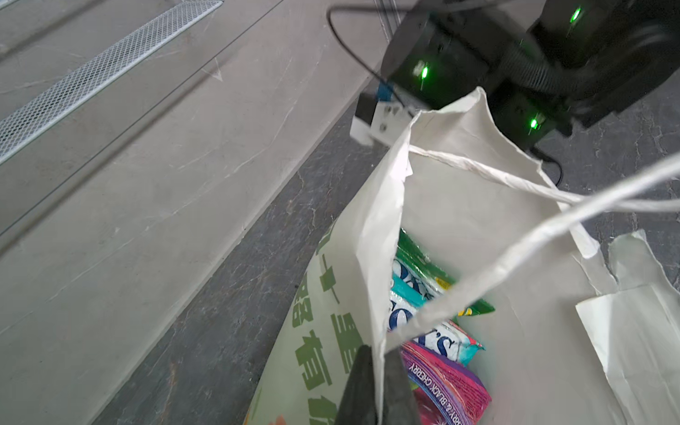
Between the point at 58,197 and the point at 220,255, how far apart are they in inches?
8.62

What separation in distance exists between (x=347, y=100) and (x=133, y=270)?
49.8 cm

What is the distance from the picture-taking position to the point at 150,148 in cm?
48.0

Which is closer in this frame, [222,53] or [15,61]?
[15,61]

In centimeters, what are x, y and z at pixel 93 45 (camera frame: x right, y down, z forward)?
(-30.1, -19.5, 41.1)

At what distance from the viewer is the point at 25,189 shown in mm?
409

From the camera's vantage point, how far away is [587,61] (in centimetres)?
15.1

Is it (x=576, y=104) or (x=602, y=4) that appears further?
(x=576, y=104)

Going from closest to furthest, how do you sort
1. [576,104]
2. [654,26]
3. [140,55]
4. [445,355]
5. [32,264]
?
[654,26] → [576,104] → [445,355] → [140,55] → [32,264]

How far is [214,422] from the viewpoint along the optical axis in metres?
0.398

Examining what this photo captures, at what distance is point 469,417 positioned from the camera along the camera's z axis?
21.5cm

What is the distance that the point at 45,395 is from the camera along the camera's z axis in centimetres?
47.3

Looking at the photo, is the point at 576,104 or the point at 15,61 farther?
the point at 15,61

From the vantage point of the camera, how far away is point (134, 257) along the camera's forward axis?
50.2cm

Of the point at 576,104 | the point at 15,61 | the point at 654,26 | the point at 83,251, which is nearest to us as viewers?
the point at 654,26

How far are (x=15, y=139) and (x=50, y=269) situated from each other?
0.191 metres

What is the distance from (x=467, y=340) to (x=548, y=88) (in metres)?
0.188

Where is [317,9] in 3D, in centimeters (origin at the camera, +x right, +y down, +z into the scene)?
(-4.2, -38.8, 61.3)

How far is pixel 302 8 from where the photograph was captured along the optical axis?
589 millimetres

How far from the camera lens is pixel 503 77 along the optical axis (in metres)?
0.174

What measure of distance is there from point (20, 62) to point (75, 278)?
0.250 m

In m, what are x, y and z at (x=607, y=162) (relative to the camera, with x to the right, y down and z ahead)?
(0.333, -0.058, 0.339)

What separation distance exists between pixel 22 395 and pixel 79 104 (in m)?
0.365
